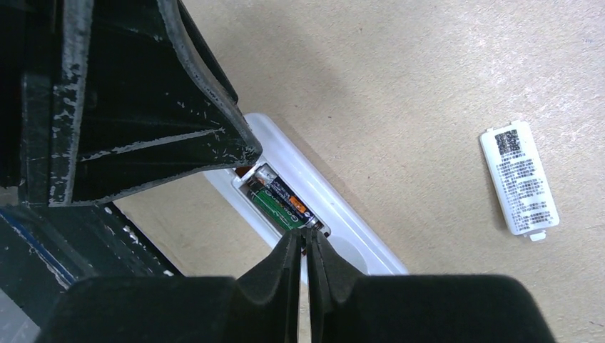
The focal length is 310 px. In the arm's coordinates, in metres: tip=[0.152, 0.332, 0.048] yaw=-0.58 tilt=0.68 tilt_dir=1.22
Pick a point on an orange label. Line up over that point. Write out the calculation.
Orange label: pixel (295, 201)
Spot straight below the gripper: (310, 220)
Gap right in the image ≈ -0.009 m
Gap up in the image ≈ 0.010 m
Image right, in the arm's axes = (cos(yaw), sin(yaw)) = (cos(-0.58), sin(-0.58)) = (0.836, -0.548)
Image up, in the arm's axes = (-sin(yaw), cos(yaw)) = (0.548, 0.836)
Move = gap right * image right + gap up * image up = -0.009 * (0.836, -0.548) + 0.010 * (0.548, 0.836) = (-0.002, 0.013) m
New position = tip + move = (0.152, 0.332) + (-0.002, 0.013) = (0.150, 0.345) m
Length of the move = sqrt((-0.002)^2 + 0.013^2) = 0.013 m
Lined up to begin with (within 0.02 m)? 0.013 < 0.02, so yes
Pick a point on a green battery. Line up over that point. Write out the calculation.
Green battery: pixel (261, 196)
Spot straight below the gripper: (310, 220)
Gap right in the image ≈ -0.026 m
Gap up in the image ≈ 0.013 m
Image right, in the arm's axes = (cos(yaw), sin(yaw)) = (cos(-0.58), sin(-0.58)) = (0.836, -0.548)
Image up, in the arm's axes = (-sin(yaw), cos(yaw)) = (0.548, 0.836)
Move = gap right * image right + gap up * image up = -0.026 * (0.836, -0.548) + 0.013 * (0.548, 0.836) = (-0.015, 0.025) m
New position = tip + move = (0.152, 0.332) + (-0.015, 0.025) = (0.137, 0.357) m
Length of the move = sqrt((-0.015)^2 + 0.025^2) = 0.029 m
Lined up to begin with (within 0.02 m)? 0.029 >= 0.02, so no
